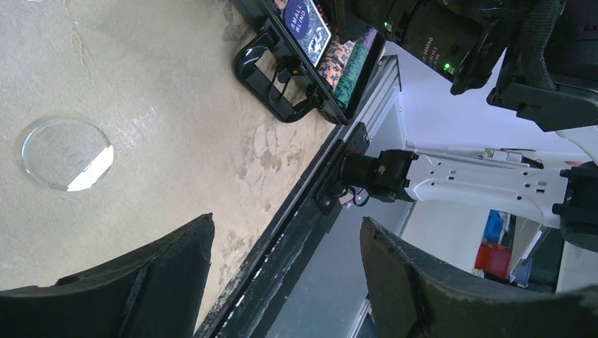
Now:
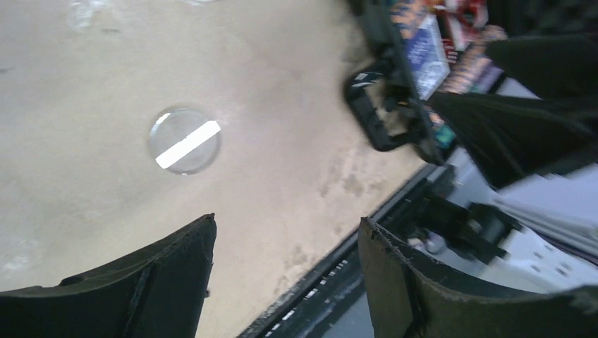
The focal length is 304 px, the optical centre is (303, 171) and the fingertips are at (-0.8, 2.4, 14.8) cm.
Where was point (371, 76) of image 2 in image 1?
[259, 50]
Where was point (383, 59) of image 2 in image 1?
[264, 32]
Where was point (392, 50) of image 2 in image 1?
[270, 21]
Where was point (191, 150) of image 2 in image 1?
[79, 162]
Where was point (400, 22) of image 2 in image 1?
out of view
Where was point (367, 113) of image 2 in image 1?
[264, 88]
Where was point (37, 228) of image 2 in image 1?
out of view
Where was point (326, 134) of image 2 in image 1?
[229, 117]
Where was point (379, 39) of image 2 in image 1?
[255, 13]
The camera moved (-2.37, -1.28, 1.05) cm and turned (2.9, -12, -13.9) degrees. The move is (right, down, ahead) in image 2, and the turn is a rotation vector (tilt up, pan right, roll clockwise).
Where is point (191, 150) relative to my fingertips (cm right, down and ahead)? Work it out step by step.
In image 1: (79, 162)
Lens distortion: small, but the shift is too small to rely on once the turn is undone
Depth by eye ≈ 27.0 cm
Right of the camera = (x − centre x) × depth / focal length = (191 − 303) × 27.0 / 304 = -9.9 cm
Down from the camera = (y − centre y) × depth / focal length = (150 − 171) × 27.0 / 304 = -1.9 cm
Offset = (right, down, depth) − fingertips = (-9.9, -1.9, 27.0) − (-0.8, 2.4, 14.8) = (-9.1, -4.3, 12.2) cm
If I closed now, would that point be between the fingertips? no
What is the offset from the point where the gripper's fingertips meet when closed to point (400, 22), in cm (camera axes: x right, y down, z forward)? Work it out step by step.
In image 1: out of view, so can't triangulate
Depth by eye ≈ 30.9 cm
Right of the camera ≈ 9.9 cm
Down from the camera ≈ -15.4 cm
Offset = (right, down, depth) − fingertips = (9.9, -15.4, 30.9) − (-0.8, 2.4, 14.8) = (10.7, -17.8, 16.1) cm
If I closed now, would that point be between the fingertips? no
